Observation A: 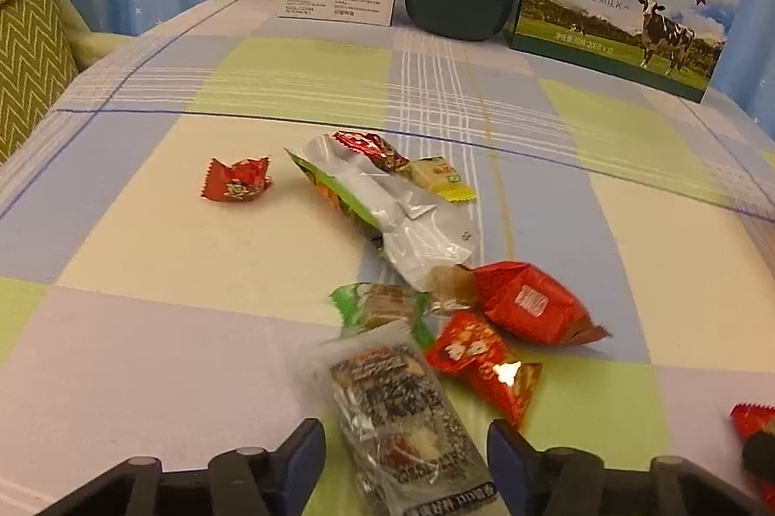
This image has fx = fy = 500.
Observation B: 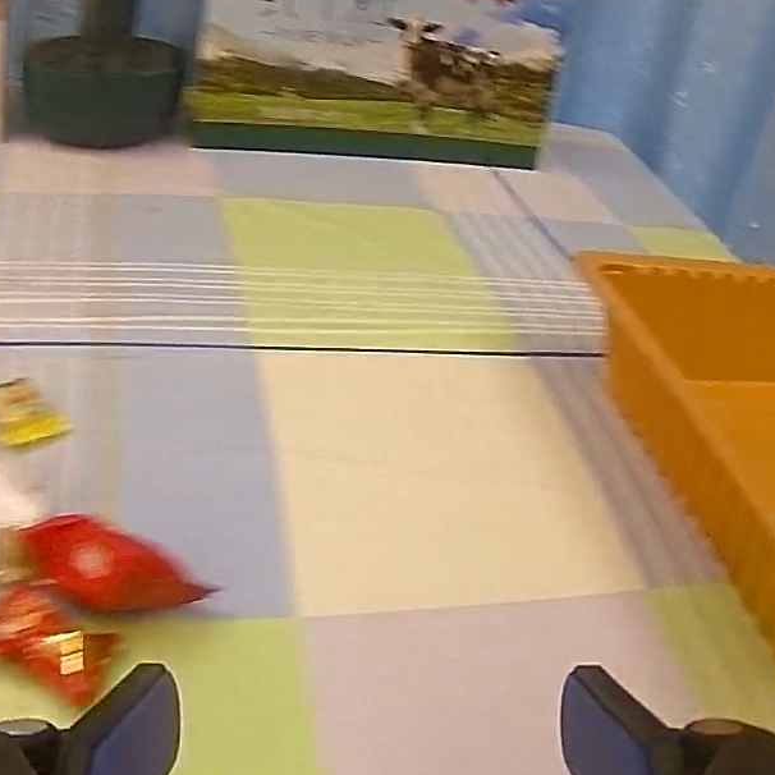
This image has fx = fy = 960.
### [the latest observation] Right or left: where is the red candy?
left

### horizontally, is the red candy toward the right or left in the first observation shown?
right

